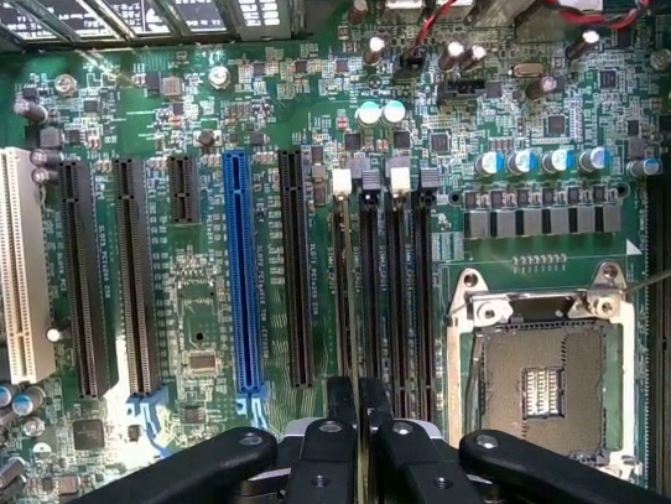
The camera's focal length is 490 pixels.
Q: Find the depth of point x=152, y=42. Report lengths in cm. Just the number.
A: 18.3
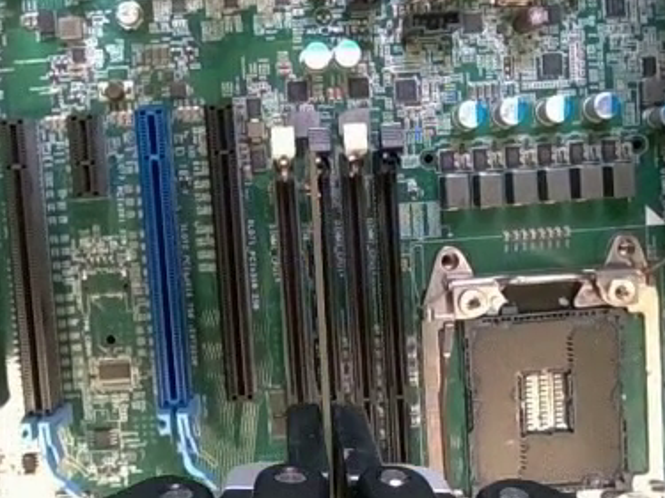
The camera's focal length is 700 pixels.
Q: Find the depth of point x=100, y=394. Report lengths in cm. Just the number.
A: 21.7
